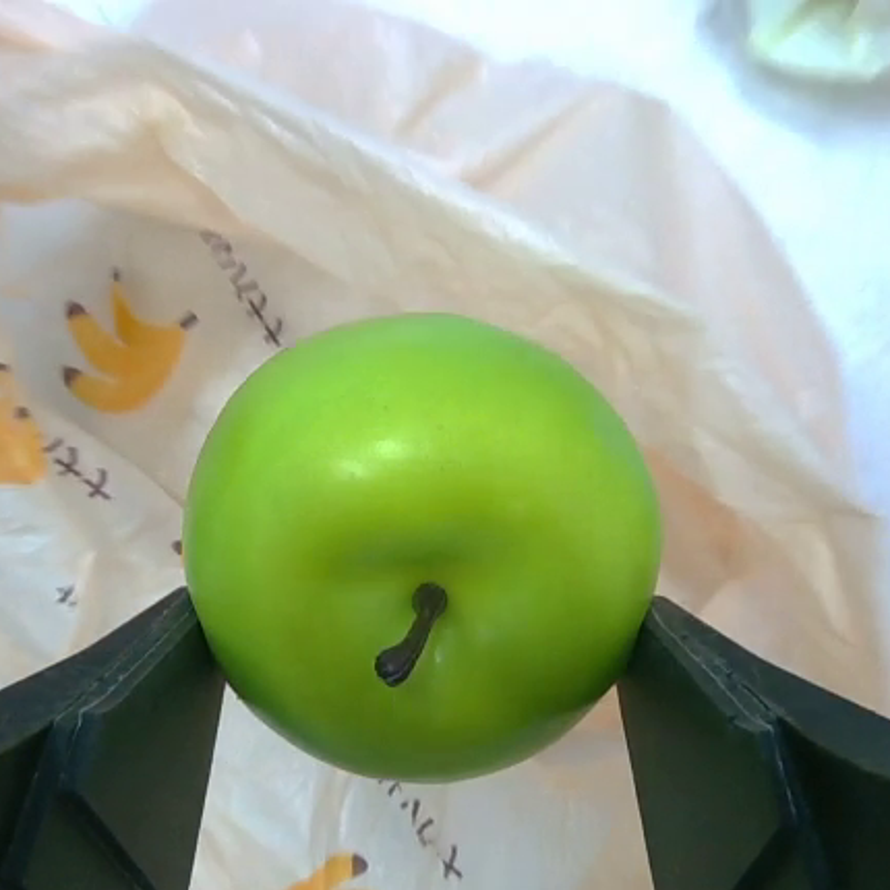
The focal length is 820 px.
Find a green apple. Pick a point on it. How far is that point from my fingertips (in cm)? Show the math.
Where the fingertips would meet: at (408, 597), depth ≈ 14.9 cm
Green apple: at (425, 545), depth ≈ 10.9 cm
Forward = object depth − fingertip depth = 10.9 − 14.9 = -4.0 cm
Right of the fingertips ≈ 0.3 cm
Down from the fingertips ≈ -1.2 cm
Straight-line distance = √(forward² + right² + down²) = √((-4.0)² + 0.3² + (-1.2)²) = 4.2 cm
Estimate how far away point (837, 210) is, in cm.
31.5
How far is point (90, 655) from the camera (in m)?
0.11
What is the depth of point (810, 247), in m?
0.32
